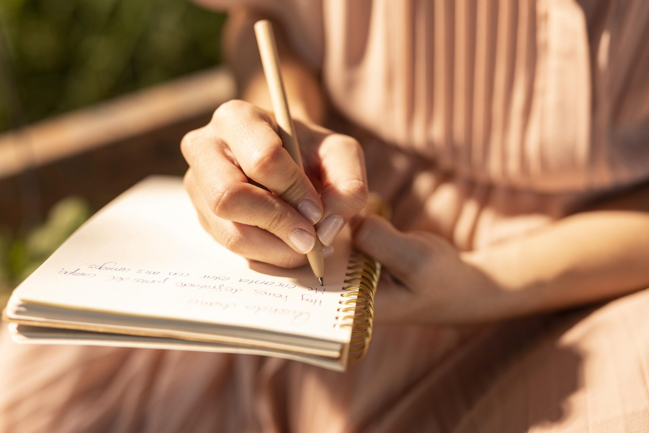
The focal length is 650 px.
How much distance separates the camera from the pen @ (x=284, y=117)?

12.3 in

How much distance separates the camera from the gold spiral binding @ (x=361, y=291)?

11.8 in

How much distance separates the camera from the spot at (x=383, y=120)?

16.2 in

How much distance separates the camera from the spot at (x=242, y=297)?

11.3 in

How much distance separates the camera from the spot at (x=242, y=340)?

10.6 in

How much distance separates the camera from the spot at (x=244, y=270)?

12.2 in

